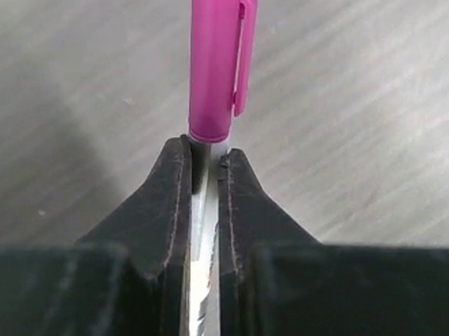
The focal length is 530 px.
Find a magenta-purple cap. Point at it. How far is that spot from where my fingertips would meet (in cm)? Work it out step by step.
Where the fingertips would meet: pixel (206, 157), depth ≈ 14.9 cm
Magenta-purple cap: pixel (222, 2), depth ≈ 11.6 cm
Ahead = object depth − fingertip depth = 11.6 − 14.9 = -3.3 cm
Right of the fingertips ≈ 0.4 cm
Down from the fingertips ≈ -3.8 cm
Straight-line distance = √(ahead² + right² + down²) = √((-3.3)² + 0.4² + (-3.8)²) = 5.0 cm
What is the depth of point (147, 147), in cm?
33.7
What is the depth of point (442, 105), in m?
0.319
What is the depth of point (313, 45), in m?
0.323
